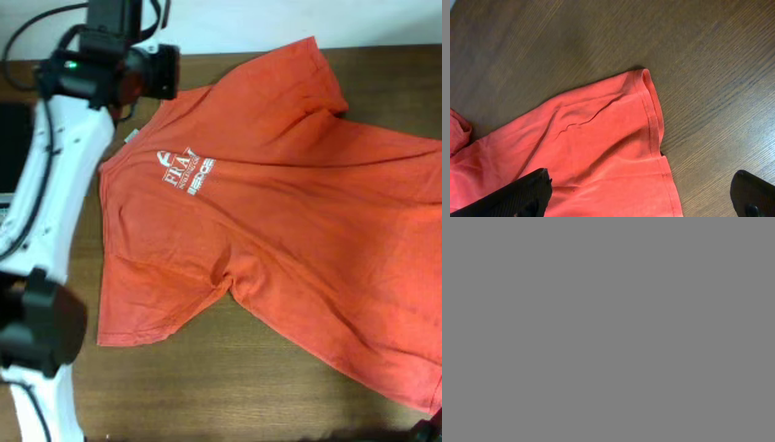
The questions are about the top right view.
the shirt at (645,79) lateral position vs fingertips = 6 millimeters right.
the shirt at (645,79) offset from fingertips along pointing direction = 200 millimeters.
